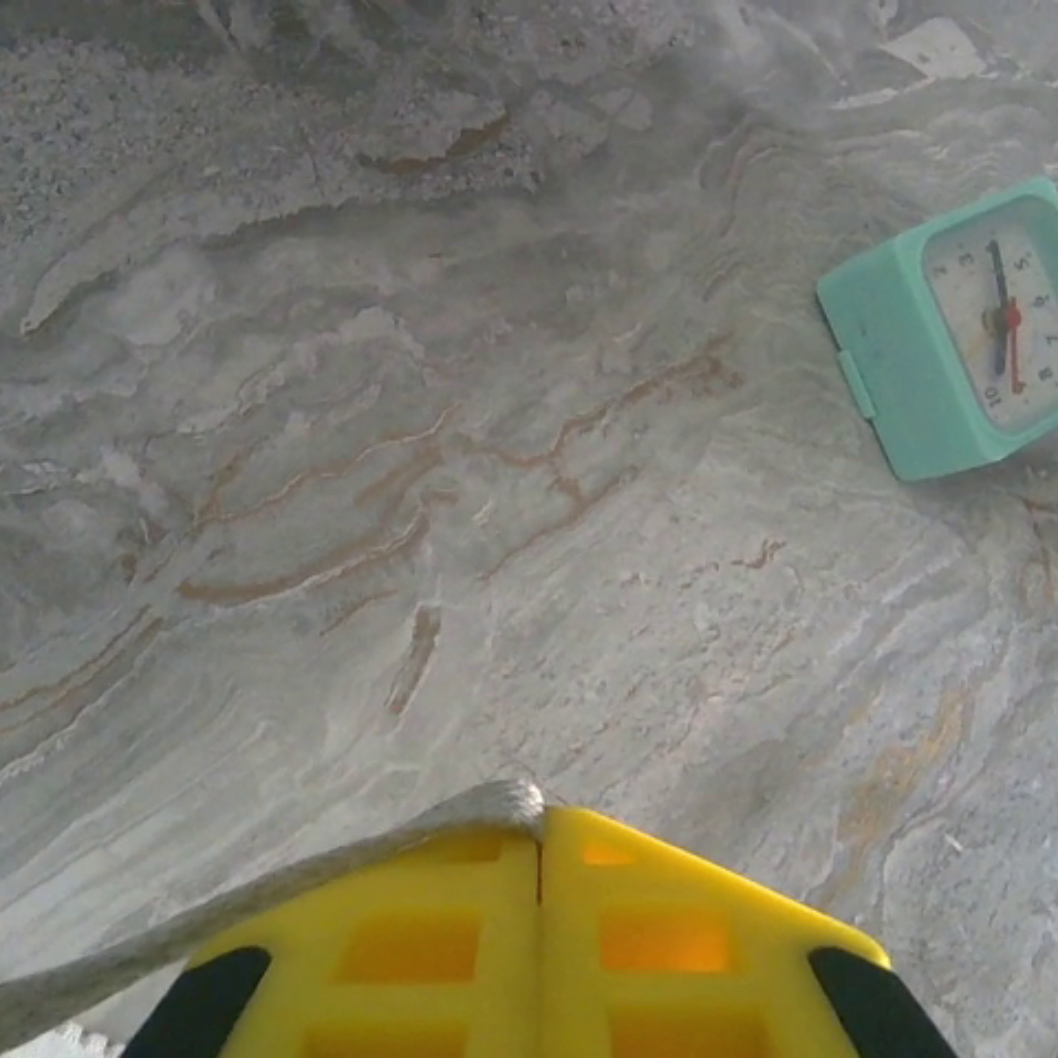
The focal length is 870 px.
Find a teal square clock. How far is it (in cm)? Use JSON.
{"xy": [970, 325], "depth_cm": 20.8}
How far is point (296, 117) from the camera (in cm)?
19.4
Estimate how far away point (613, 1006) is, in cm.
5.7
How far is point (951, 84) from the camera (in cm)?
25.8
